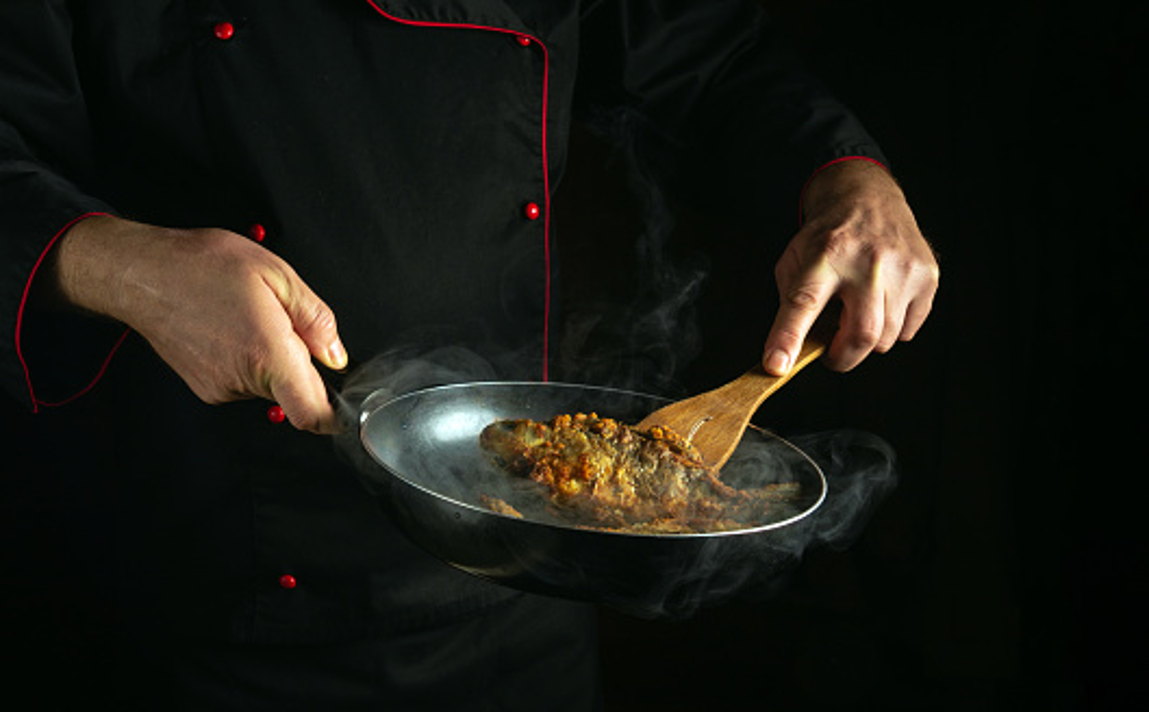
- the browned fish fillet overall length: 18.9 centimetres.
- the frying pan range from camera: 64.7 centimetres.
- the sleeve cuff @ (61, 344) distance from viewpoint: 81.8 centimetres.
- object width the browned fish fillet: 6.1 centimetres.
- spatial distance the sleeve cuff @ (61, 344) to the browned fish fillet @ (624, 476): 35.4 centimetres.
